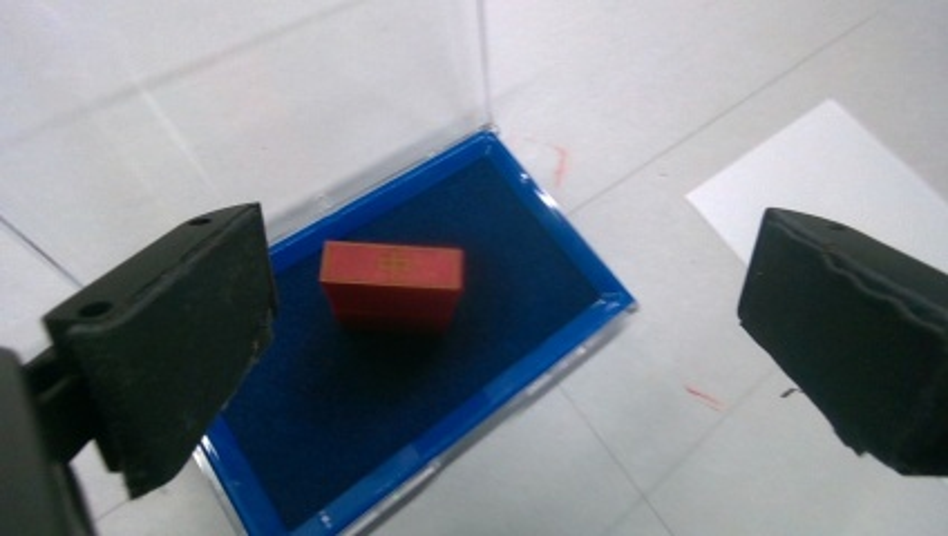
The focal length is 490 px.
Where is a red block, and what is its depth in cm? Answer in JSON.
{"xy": [392, 284], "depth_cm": 11.6}
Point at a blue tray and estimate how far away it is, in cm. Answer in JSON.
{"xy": [354, 407], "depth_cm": 14.0}
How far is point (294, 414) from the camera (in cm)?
13.8
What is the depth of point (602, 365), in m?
0.17
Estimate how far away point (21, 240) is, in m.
0.16
